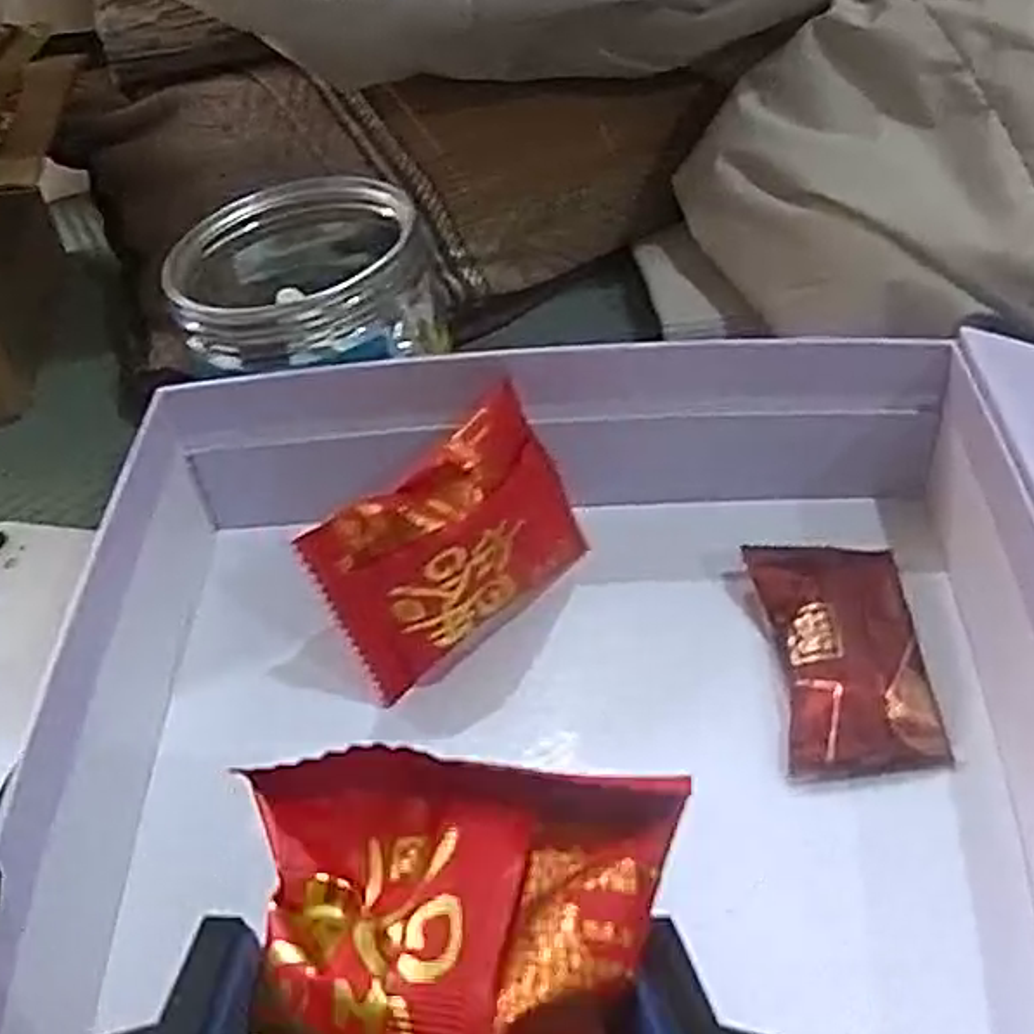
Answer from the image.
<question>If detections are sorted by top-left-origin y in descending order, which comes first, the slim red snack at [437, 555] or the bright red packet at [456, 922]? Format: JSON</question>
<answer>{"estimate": "the bright red packet"}</answer>
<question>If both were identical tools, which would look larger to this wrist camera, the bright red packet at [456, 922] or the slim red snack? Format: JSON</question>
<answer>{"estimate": "the bright red packet"}</answer>
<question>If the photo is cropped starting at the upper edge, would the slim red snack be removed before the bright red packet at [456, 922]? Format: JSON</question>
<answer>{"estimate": "yes"}</answer>
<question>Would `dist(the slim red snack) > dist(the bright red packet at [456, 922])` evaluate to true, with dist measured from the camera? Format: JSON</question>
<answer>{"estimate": "yes"}</answer>
